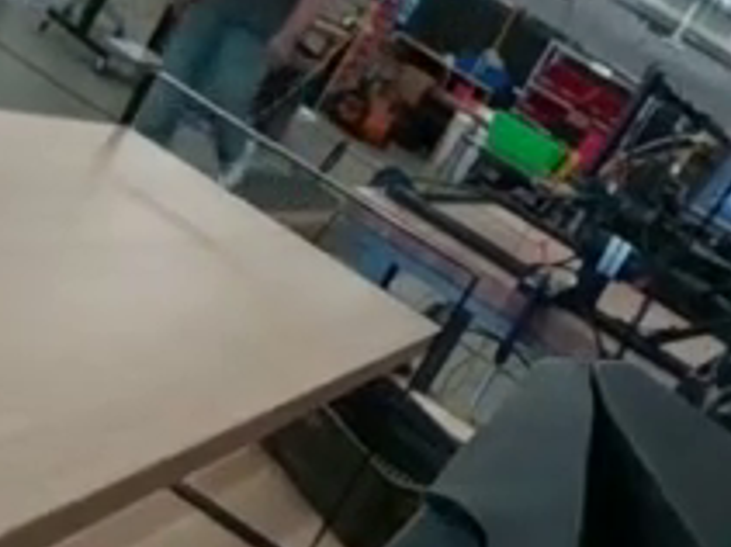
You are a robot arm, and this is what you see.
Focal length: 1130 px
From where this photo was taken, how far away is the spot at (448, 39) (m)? roughly 4.19 m
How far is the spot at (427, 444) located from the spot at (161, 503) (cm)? roughly 23 cm
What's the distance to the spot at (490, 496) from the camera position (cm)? roughly 8 cm
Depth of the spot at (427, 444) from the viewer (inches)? roughly 30 in
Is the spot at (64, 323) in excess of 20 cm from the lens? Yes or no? yes
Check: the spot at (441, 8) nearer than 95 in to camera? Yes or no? no
